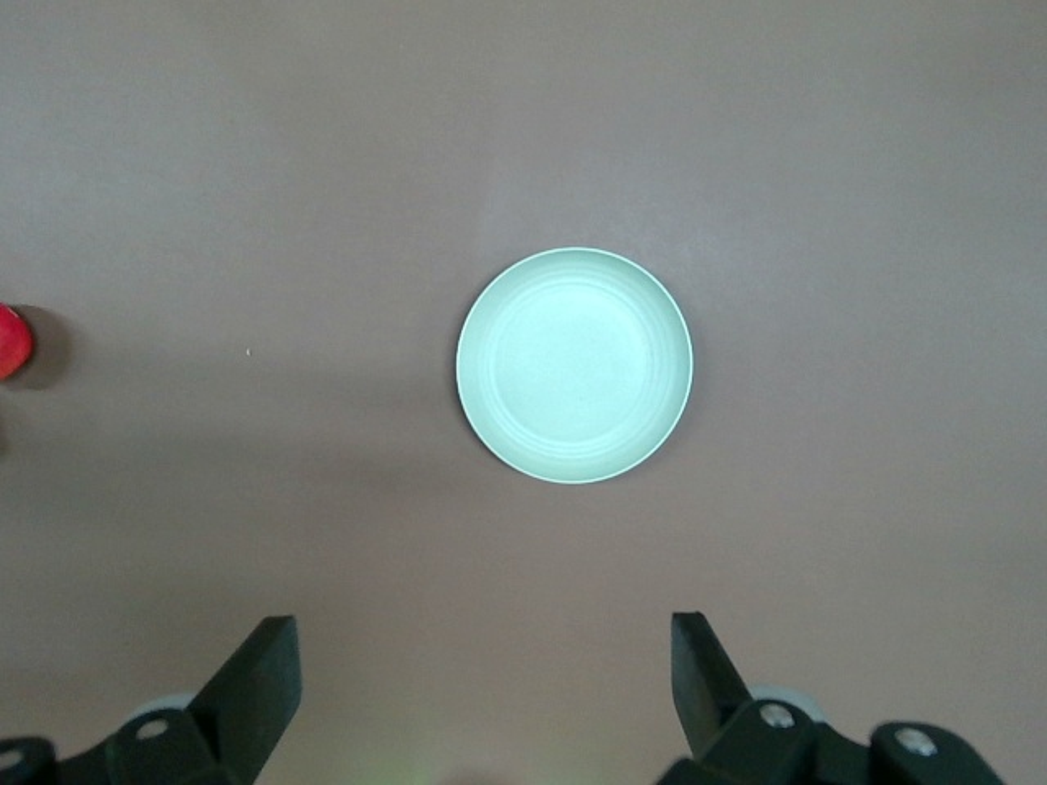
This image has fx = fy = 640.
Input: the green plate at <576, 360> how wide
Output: 0.224 metres.
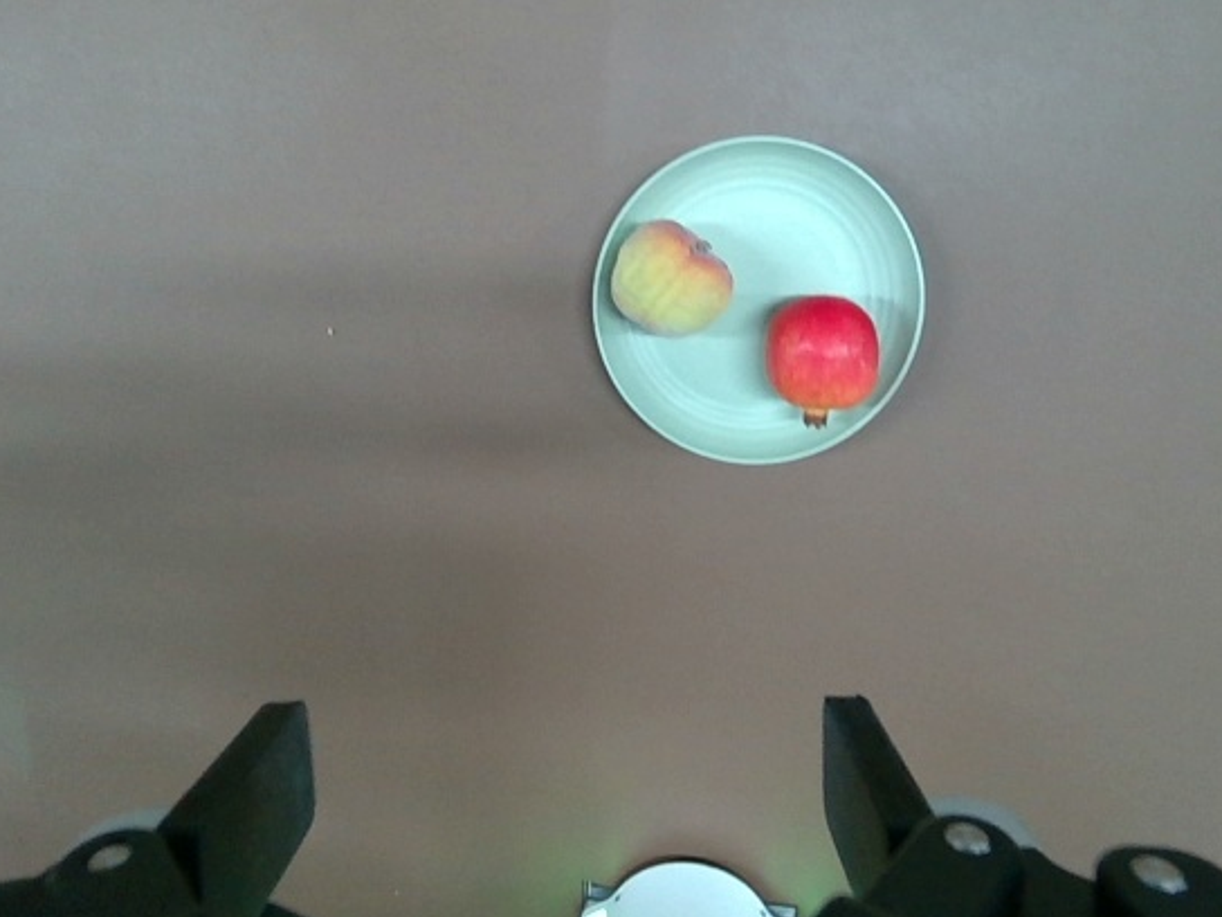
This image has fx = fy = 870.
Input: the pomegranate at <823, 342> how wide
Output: 0.073 metres.
